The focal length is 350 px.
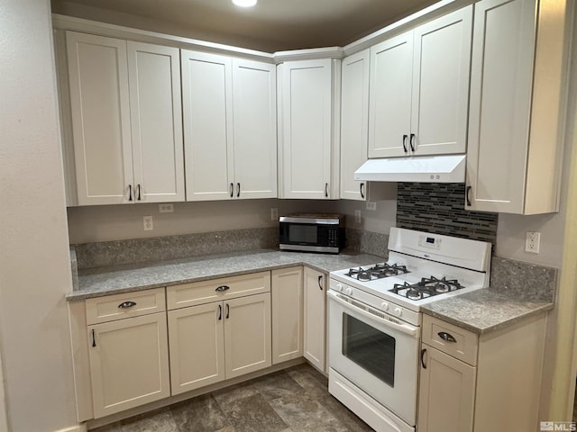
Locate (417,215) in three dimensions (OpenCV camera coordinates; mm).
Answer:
(904, -3, 2469)

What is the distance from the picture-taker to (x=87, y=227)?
98.8 inches

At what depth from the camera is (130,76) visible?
88.9 inches

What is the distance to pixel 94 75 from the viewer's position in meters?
2.16

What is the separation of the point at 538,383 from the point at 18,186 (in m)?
2.95

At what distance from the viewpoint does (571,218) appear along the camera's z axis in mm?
1752

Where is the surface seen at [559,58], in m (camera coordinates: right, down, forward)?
(1.27, -0.74, 1.66)

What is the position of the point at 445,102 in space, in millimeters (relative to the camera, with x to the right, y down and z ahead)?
(865, -627, 1941)

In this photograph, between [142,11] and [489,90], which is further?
[142,11]

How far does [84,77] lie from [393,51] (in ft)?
6.29

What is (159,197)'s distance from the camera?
2436 millimetres

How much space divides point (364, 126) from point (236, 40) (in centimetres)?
136

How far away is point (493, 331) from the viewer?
1.56 m

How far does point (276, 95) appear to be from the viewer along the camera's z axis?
2.80 m

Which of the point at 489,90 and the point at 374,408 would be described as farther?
the point at 374,408

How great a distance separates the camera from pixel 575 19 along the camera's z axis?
5.46ft

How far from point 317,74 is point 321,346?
2039mm

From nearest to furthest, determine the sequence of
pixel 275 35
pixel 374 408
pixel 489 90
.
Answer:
pixel 489 90 < pixel 374 408 < pixel 275 35

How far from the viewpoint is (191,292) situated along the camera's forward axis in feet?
7.54

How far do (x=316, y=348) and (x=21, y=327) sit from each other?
1.85 m

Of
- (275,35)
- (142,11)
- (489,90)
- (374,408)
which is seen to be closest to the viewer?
(489,90)

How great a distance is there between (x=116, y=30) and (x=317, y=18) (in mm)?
1395
